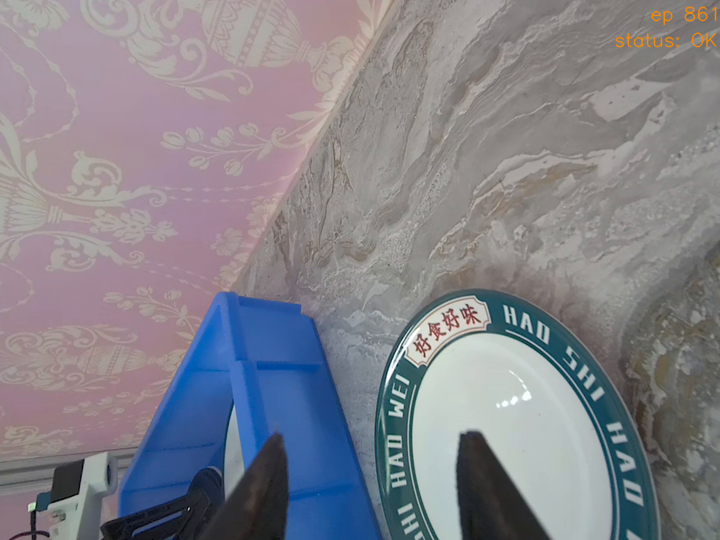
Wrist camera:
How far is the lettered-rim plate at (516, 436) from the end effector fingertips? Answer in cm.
18.5 centimeters
